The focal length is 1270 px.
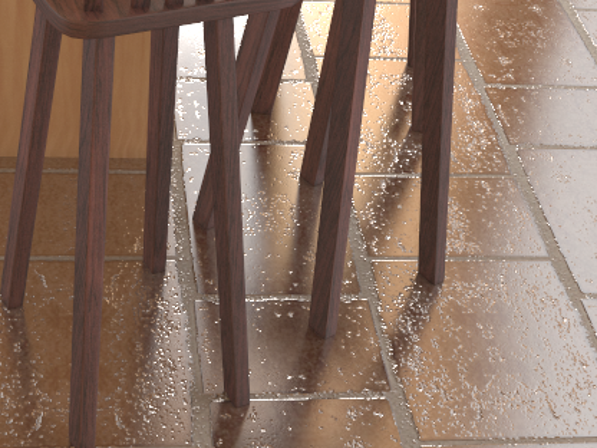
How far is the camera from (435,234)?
2.61m

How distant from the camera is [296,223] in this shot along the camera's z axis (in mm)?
2797

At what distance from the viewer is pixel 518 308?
2662 mm

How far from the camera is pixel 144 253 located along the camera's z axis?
2.62 m

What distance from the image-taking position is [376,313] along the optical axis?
2.60m

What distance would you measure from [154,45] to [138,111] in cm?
64

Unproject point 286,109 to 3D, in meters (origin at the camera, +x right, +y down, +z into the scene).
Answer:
(-0.03, -0.28, 3.15)

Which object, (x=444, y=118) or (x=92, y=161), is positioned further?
(x=444, y=118)

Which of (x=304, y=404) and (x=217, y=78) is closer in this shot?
(x=217, y=78)

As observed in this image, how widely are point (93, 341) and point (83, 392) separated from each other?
0.10 m

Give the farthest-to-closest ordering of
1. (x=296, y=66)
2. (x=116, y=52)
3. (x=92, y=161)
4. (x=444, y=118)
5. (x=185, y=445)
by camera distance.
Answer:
(x=296, y=66)
(x=116, y=52)
(x=444, y=118)
(x=185, y=445)
(x=92, y=161)

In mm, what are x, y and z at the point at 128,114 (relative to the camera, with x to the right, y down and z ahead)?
(-381, -246, 2837)

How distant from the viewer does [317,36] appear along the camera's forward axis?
3.44 meters

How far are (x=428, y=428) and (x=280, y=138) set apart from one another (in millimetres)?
939

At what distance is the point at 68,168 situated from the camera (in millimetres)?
2856

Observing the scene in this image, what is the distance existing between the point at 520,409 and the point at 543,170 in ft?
2.67

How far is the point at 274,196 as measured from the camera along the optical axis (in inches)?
113

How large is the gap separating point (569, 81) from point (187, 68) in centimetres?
102

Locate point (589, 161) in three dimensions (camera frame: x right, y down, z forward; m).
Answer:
(0.71, -0.15, 3.12)

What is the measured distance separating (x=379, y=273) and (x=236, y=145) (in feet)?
2.42

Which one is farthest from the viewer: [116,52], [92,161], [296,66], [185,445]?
[296,66]

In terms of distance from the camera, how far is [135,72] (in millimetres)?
2772
